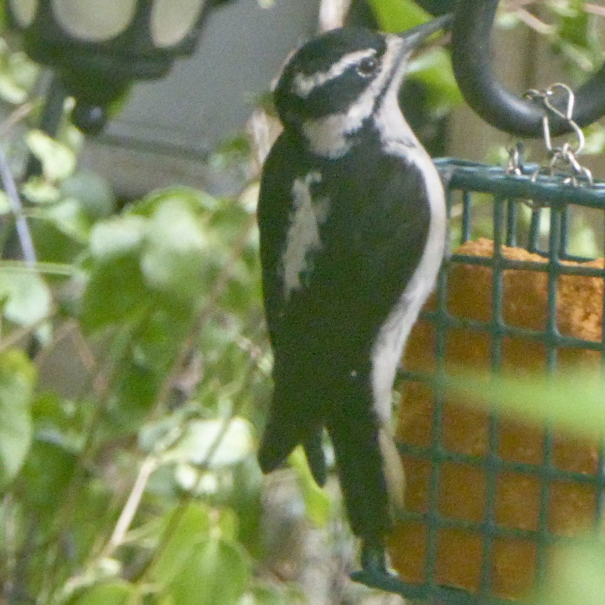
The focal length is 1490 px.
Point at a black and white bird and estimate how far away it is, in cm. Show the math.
Position in the image: (347, 259)
Endpoints: (351, 30), (364, 563)
Span in the image = √((364 - 351)² + (563 - 30)²) = 533 px
Real span ≈ 17.8 cm
Depth = focal length · real span / span in the image = 1490 · 17.8 / 533 = 49.8 cm
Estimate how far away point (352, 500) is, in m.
0.524
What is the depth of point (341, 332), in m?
0.496
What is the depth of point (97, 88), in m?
0.664
